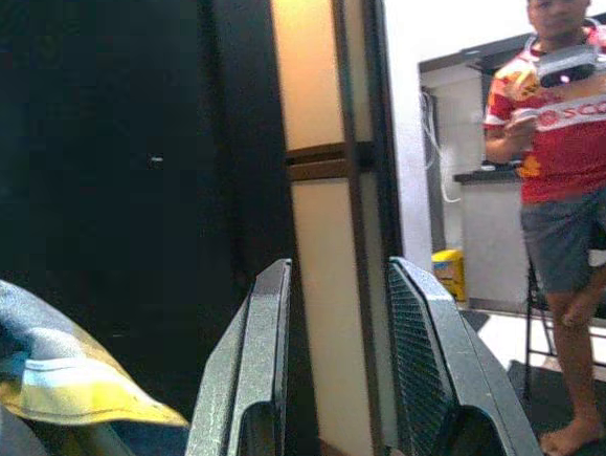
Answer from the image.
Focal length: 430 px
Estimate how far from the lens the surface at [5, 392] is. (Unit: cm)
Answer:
~15.5 centimeters
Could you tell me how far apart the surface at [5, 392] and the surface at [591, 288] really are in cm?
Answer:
~147.9 centimeters
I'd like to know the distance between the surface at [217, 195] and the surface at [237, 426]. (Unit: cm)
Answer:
~40.5 centimeters
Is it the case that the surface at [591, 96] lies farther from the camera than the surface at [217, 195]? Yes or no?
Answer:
Yes
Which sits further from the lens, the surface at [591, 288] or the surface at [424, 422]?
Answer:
The surface at [591, 288]
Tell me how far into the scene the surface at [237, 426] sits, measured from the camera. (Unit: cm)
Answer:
~6.6 centimeters
